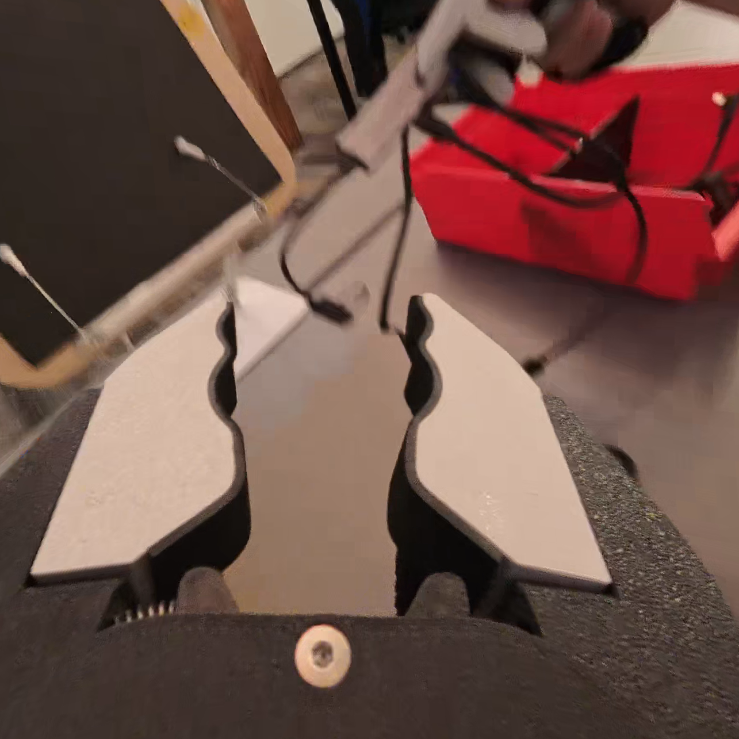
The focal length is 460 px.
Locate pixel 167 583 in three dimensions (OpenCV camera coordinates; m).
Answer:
(-0.029, 0.030, 0.066)

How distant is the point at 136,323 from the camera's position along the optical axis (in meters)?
0.38

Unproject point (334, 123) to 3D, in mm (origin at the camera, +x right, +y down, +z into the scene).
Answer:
(-268, -1788, 3183)

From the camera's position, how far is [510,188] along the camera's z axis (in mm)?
413

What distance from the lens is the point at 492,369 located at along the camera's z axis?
0.10 m

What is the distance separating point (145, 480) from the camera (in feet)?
0.23

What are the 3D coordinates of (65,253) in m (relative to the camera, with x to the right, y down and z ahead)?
(-0.251, -0.096, 0.352)

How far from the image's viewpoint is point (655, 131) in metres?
0.49

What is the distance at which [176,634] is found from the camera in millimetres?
52

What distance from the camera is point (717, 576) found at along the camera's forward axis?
271 mm

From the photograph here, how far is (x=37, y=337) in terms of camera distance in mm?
347

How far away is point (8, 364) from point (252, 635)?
0.40 meters

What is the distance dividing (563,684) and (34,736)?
0.05 meters

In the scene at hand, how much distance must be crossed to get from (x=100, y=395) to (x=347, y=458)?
1.016 feet

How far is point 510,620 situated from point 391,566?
0.884 feet

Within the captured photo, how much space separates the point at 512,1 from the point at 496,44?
2.4 cm

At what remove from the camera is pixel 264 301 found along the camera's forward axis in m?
0.57
